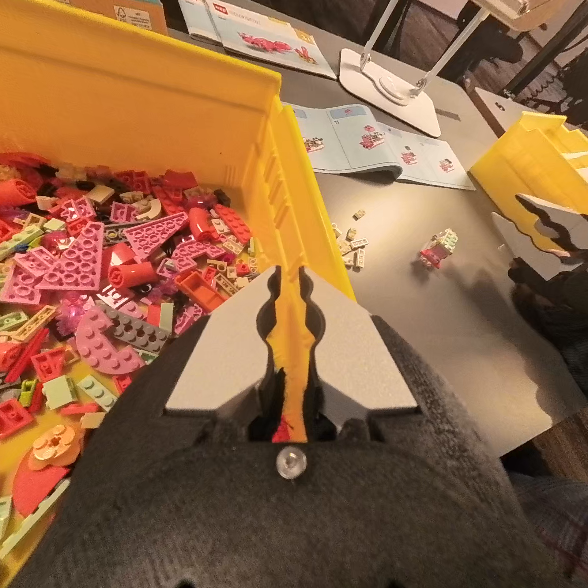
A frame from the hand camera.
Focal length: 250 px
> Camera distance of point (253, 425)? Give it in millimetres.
161
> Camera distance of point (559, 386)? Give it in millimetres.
311
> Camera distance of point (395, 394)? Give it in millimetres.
68
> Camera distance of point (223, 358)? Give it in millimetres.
78
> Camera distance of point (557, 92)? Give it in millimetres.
3082
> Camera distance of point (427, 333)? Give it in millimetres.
270
